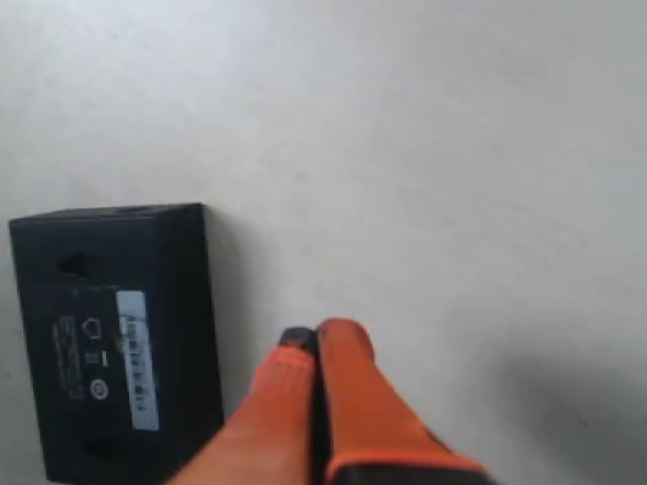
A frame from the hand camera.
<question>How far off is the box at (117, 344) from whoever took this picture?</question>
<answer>0.156 m</answer>
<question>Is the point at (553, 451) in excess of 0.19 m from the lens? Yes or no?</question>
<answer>no</answer>
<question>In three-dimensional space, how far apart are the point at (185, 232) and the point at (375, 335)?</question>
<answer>0.055 m</answer>
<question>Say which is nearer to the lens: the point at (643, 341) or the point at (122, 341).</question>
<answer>the point at (643, 341)</answer>
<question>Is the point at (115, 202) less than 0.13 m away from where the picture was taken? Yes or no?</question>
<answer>no</answer>
